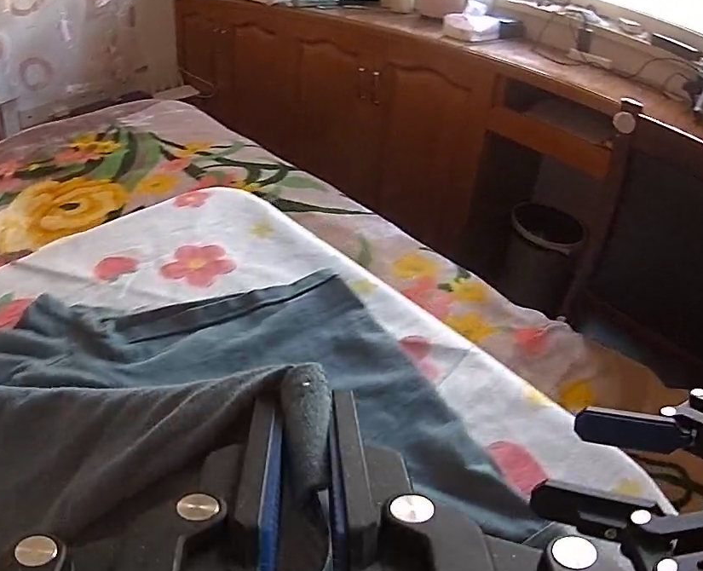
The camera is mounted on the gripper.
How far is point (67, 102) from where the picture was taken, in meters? 1.877 meters
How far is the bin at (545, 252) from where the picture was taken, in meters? 1.485 meters
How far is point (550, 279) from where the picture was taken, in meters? 1.504 meters
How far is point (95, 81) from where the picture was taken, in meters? 1.927 meters
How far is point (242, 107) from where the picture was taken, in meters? 1.996 meters
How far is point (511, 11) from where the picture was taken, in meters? 1.473 meters
